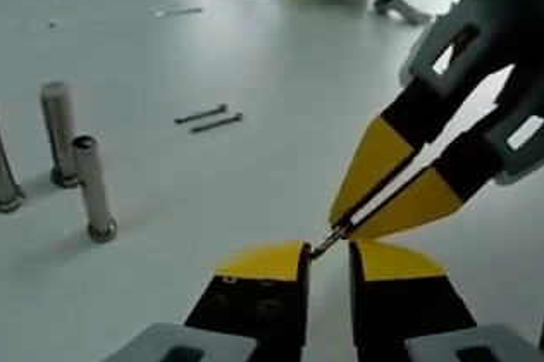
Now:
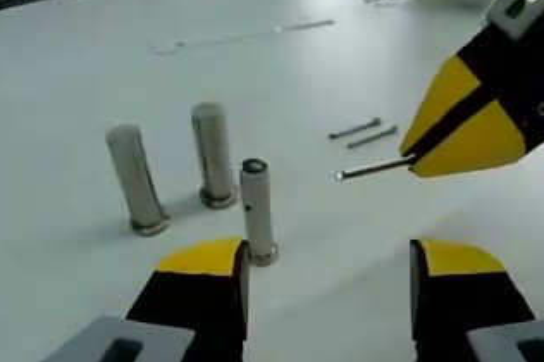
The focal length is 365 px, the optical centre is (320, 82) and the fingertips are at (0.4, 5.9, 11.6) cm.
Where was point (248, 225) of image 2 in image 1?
[86, 202]
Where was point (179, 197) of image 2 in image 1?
[34, 175]
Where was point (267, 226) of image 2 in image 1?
[103, 203]
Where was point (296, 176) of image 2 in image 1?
[141, 157]
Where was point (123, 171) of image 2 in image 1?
out of view
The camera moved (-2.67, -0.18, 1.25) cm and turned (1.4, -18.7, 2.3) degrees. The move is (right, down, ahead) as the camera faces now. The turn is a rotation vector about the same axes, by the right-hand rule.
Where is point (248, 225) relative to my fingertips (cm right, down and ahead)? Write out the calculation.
Match in image 1: (86, 202)
Lens distortion: too large to triangulate
Depth ~ 16.9 cm
Right of the camera ~ -3.6 cm
Down from the camera ~ 7.1 cm
From the fingertips = (right, down, depth) - fingertips = (-3.6, 7.1, 16.9) - (0.4, 5.9, 11.6) = (-4.0, 1.2, 5.3) cm
Would the fingertips close on that exact spot? no
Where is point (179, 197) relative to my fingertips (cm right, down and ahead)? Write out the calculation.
Match in image 1: (34, 175)
Lens distortion: too large to triangulate
Depth ~ 21.8 cm
Right of the camera ~ -9.2 cm
Down from the camera ~ 7.5 cm
From the fingertips = (right, down, depth) - fingertips = (-9.2, 7.5, 21.8) - (0.4, 5.9, 11.6) = (-9.6, 1.6, 10.2) cm
Would the fingertips close on that exact spot? no
